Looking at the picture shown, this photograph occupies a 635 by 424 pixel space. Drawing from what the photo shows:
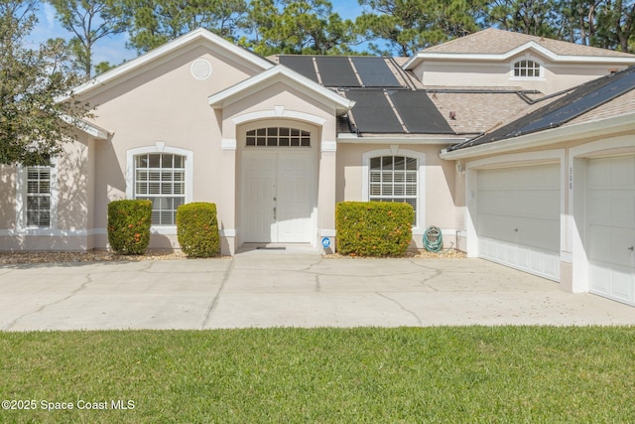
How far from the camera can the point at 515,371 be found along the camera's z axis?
192 inches

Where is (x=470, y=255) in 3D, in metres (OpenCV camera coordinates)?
(3.94, 1.12, 13.44)

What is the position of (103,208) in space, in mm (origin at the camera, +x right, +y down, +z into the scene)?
(-5623, -104, 13734)

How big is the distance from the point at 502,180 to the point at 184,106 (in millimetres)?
8304

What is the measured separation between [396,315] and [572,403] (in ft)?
10.2

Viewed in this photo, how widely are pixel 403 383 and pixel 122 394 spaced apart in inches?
93.3

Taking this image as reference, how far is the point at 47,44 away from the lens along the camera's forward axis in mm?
11359

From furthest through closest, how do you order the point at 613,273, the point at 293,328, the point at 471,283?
the point at 471,283
the point at 613,273
the point at 293,328

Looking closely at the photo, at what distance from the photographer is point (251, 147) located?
47.5 feet

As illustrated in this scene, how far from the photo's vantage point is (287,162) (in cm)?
1456

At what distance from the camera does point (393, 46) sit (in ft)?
102

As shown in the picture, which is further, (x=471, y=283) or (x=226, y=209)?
(x=226, y=209)

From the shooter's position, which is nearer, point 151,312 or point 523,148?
point 151,312

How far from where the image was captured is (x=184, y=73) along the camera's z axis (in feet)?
46.1

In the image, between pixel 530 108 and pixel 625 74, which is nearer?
pixel 625 74

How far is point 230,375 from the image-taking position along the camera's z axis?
4.73 meters

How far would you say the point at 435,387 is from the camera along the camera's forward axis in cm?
447

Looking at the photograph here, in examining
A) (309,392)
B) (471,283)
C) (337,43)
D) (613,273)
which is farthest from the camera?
(337,43)

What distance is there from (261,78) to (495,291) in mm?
7587

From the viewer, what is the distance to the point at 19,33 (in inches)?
431

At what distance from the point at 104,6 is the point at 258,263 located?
88.4 ft

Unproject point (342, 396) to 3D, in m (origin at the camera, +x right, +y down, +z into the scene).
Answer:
(0.21, 1.52, 4.30)

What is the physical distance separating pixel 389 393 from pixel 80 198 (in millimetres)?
11210
